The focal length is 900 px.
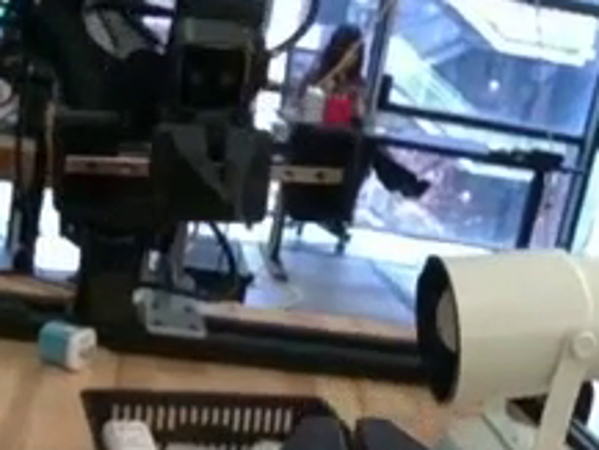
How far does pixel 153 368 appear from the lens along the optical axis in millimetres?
715

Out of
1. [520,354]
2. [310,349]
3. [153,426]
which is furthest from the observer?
[310,349]

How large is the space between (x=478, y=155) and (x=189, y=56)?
405.4 centimetres

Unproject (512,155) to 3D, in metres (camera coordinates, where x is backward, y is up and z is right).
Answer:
(-4.523, 0.333, 1.044)

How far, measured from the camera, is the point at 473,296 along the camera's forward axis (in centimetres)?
60.1

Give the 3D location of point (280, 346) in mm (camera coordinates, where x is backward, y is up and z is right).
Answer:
(-774, -105, -17)

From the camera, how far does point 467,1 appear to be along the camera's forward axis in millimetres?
4486

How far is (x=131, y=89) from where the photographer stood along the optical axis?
0.650m

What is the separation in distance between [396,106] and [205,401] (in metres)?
4.065

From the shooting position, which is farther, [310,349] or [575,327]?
[310,349]

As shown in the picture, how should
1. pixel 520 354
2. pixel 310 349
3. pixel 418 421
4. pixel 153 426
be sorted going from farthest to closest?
pixel 310 349
pixel 418 421
pixel 520 354
pixel 153 426

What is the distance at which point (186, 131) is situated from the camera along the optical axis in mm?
531

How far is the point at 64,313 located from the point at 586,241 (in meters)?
4.318

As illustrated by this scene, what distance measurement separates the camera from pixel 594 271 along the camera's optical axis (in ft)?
2.042

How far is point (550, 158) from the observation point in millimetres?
4561

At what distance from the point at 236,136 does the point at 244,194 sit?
0.118 feet

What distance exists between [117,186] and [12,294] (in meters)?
0.264

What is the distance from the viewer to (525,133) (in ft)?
15.160

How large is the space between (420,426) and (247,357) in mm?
158

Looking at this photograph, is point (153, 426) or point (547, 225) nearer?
point (153, 426)

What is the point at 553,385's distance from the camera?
1.986ft

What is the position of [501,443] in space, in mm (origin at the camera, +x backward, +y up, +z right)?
(-647, -159, 146)

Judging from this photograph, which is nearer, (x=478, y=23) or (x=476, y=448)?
(x=476, y=448)
